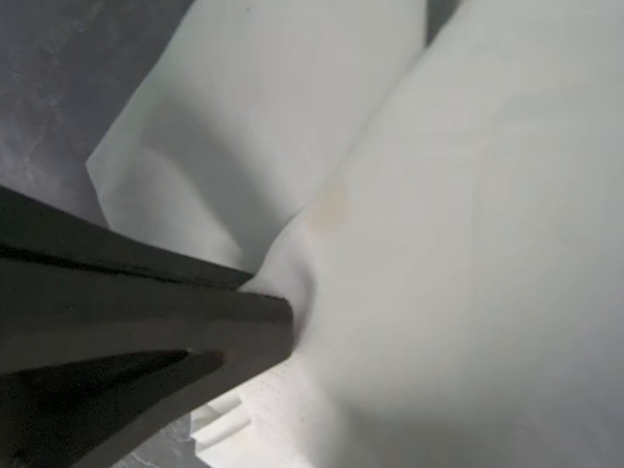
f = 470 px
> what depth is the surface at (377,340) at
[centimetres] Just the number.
9.7
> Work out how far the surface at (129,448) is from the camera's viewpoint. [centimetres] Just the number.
10.2
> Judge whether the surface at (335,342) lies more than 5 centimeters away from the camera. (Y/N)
Y
